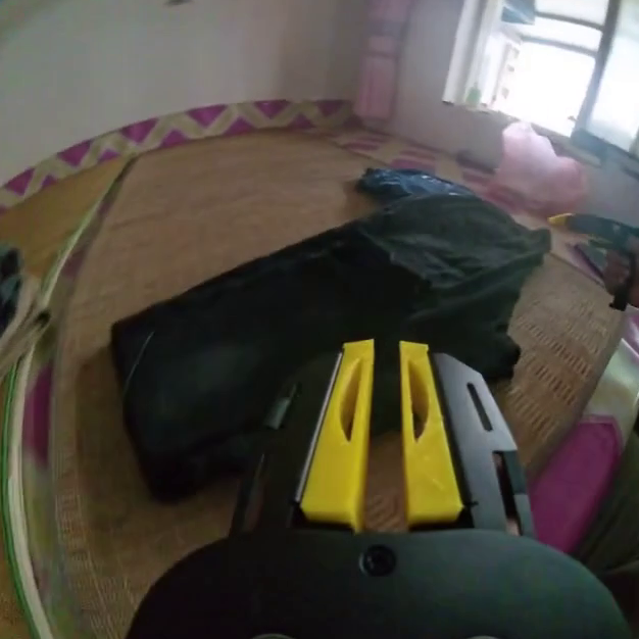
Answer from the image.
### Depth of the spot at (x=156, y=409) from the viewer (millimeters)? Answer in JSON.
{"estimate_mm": 275}

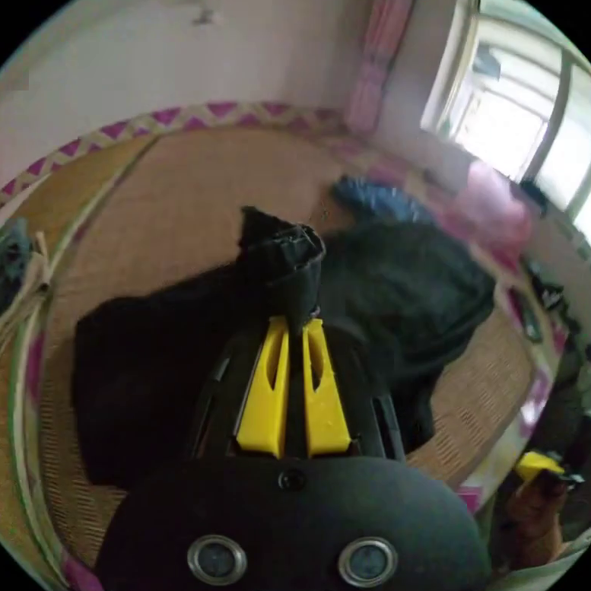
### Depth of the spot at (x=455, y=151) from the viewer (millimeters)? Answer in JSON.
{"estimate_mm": 1051}

